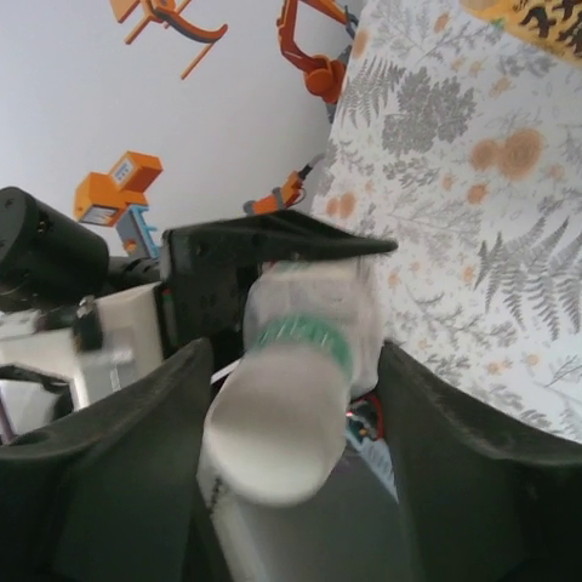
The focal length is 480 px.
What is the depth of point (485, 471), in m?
0.063
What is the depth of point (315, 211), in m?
0.765
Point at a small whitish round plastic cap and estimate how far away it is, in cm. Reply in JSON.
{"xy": [274, 439], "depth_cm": 13.2}
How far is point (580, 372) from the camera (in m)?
0.370
